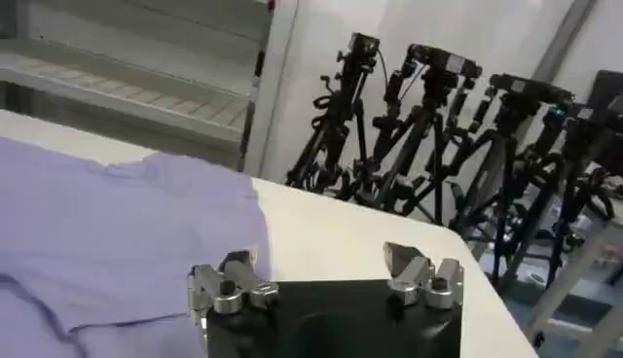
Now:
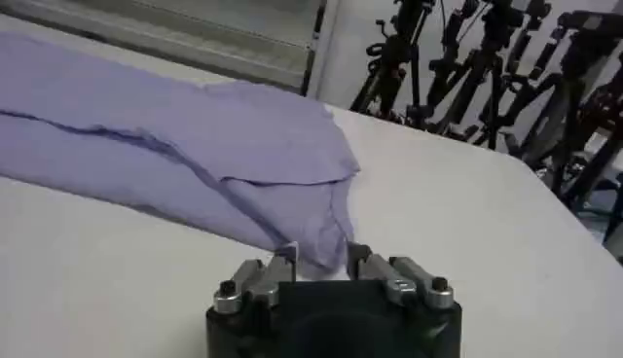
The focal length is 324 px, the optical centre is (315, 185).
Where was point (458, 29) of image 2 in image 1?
[398, 88]
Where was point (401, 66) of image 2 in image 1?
[345, 123]
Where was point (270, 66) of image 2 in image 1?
[210, 122]
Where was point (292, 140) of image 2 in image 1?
[201, 237]
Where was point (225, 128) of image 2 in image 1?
[119, 228]
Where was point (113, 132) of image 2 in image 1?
out of view
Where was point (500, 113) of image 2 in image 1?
[445, 163]
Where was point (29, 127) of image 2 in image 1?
out of view
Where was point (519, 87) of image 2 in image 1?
[460, 139]
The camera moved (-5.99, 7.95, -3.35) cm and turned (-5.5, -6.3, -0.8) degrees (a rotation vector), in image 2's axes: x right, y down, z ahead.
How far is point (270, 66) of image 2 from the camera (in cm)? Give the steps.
Match in image 1: (210, 122)
Lens distortion: small
Corrected for the turn = (210, 122) rotated by (5.5, 6.3, 0.8) degrees = (247, 90)
Disparity in y = 90 - 66 = 24 px
Pixels from centre = 90 - 185 = -95 px
Depth = (focal length × move down - pixels from centre × move ahead) / disparity = (324 × 7.95 - (-95) × (-3.35)) / 24 = (2575.8 - 318.25) / 24 = 2257.55 / 24 = 94.1 cm
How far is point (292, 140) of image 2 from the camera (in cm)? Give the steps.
Match in image 1: (201, 237)
Lens distortion: small
Corrected for the turn = (201, 237) rotated by (5.5, 6.3, 0.8) degrees = (240, 203)
Disparity in y = 203 - 140 = 63 px
Pixels from centre = 203 - 185 = 18 px
Depth = (focal length × move down - pixels from centre × move ahead) / disparity = (324 × 7.95 - 18 × (-3.35)) / 63 = (2575.8 - (-60.3)) / 63 = 2636.1 / 63 = 41.8 cm
